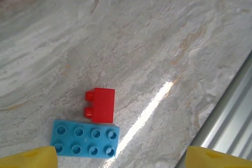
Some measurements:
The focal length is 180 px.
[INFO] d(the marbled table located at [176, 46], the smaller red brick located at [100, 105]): 5 inches
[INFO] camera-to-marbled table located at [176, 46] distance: 9 inches
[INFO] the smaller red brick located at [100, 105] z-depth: 7 inches
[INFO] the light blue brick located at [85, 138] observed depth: 7 inches
